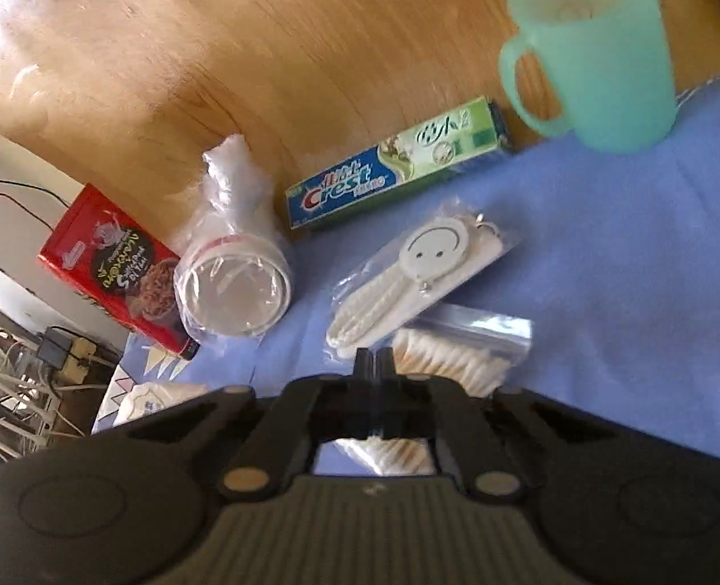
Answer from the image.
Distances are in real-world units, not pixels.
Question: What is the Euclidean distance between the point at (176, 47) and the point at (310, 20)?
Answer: Close to 13.3 centimeters.

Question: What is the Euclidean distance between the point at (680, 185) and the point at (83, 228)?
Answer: Close to 46.8 centimeters.

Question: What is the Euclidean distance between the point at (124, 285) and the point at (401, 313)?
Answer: Close to 31.1 centimeters.

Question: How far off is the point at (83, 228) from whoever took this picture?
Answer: Approximately 35.2 centimeters.

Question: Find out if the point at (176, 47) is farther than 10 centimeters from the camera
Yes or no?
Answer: yes

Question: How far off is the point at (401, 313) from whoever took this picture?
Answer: 21.0 centimeters.

